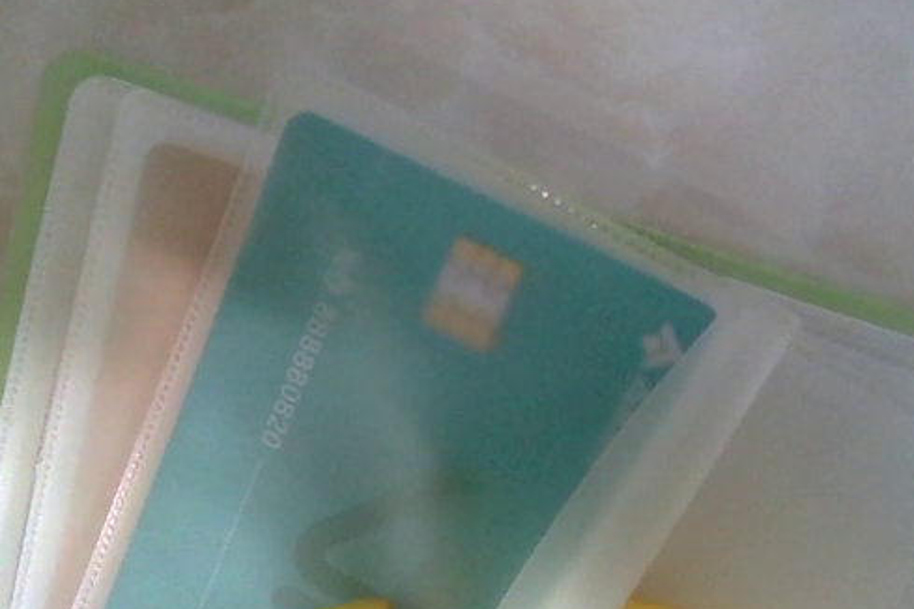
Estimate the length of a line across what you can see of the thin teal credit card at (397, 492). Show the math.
Physical size ≈ 4.8 cm
Opposite edges: (187, 394), (529, 555)
Size in pixels = √((529 - 187)² + (555 - 394)²) = 378 px
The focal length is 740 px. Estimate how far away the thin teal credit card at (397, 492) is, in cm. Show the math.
Depth = focal length · physical size / size in pixels = 740 · 4.8 / 378 = 9.4 cm
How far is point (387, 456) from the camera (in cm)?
8.9
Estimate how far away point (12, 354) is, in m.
0.10
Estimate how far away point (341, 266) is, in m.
0.09
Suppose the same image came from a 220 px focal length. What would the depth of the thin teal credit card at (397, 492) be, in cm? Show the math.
Depth = focal length · physical size / size in pixels = 220 · 4.8 / 378 = 2.8 cm
